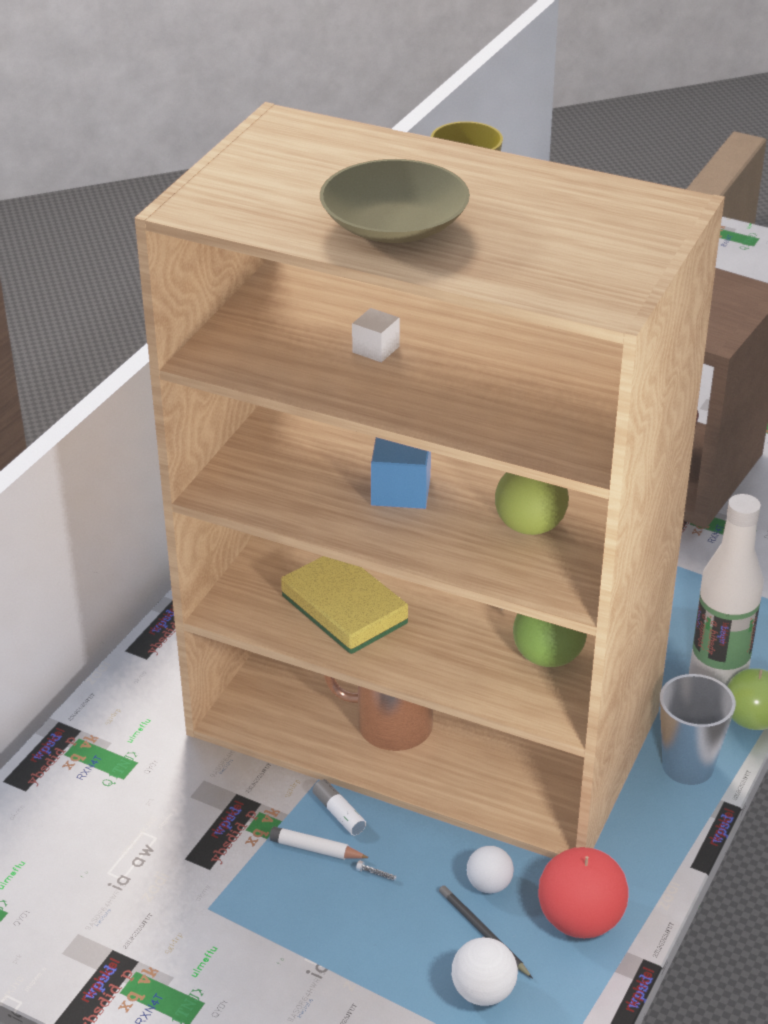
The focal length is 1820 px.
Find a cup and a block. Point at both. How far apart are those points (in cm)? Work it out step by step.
Cup: pixel (693, 726), depth ~ 171.6 cm
Block: pixel (399, 475), depth ~ 161.6 cm
Difference in the image plane ~ 36.3 cm
Depth difference = 171.6 - 161.6 = 10.0 cm
Total distance = sqrt(difference in the image plane**2 + depth difference**2) = sqrt(36.3**2 + 10.0**2) = 37.7 cm
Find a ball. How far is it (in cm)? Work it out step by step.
Pixel: (484, 971)
Edge pixels: (484, 938), (484, 1005)
Span in the image = 1005 - 938 = 67 px
True span ~ 5.6 cm
Distance from the camera = focal length * true span / span in the image = 1820 * 5.6 / 67 = 152.1 cm
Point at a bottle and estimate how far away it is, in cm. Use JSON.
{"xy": [729, 597], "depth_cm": 178.9}
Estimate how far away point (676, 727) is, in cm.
172.8
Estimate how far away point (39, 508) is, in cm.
176.4
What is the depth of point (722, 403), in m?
1.981
